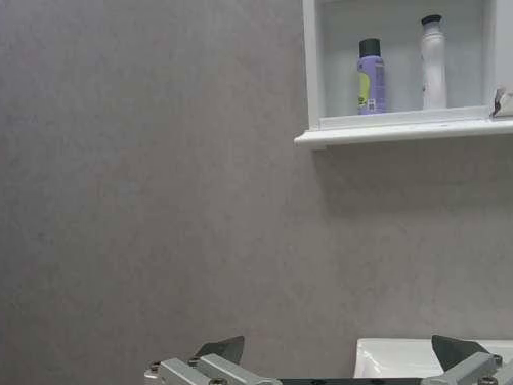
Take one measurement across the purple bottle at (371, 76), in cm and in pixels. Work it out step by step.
True span ≈ 11.5 cm
Edges: (370, 39), (372, 113)
Span in the image = √((372 − 370)² + (113 − 39)²) = 74 px
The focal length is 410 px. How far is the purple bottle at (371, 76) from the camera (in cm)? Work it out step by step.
Distance from the camera = focal length × true span / span in the image = 410 × 11.5 / 74 = 63.7 cm
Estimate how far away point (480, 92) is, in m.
0.678
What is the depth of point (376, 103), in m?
0.650
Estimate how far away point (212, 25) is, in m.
0.747
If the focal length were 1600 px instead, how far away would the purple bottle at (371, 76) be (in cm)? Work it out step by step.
Distance from the camera = focal length × true span / span in the image = 1600 × 11.5 / 74 = 248.6 cm
